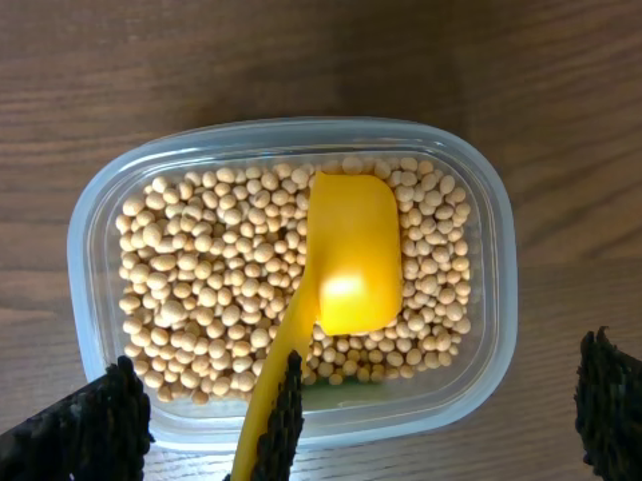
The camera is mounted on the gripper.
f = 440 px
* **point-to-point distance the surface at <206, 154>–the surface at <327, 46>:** 10 centimetres
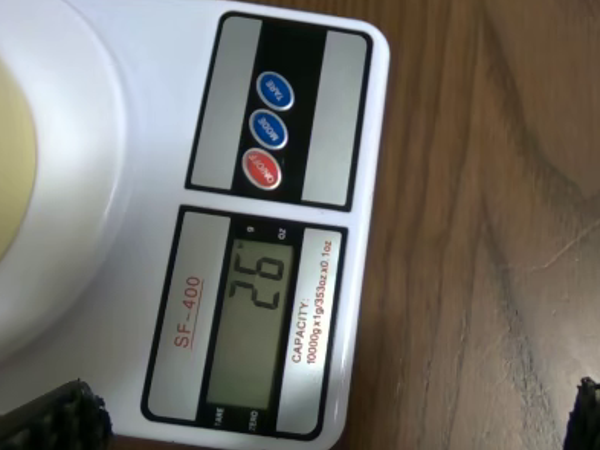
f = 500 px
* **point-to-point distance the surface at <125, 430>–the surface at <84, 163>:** 8 centimetres
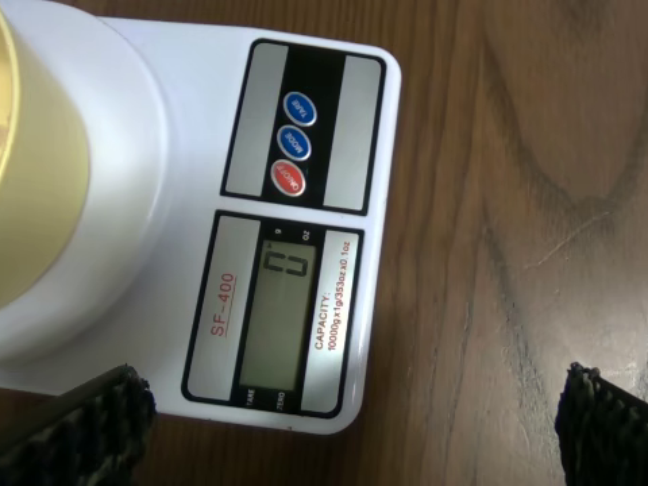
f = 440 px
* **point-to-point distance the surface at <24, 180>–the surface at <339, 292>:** 10 centimetres
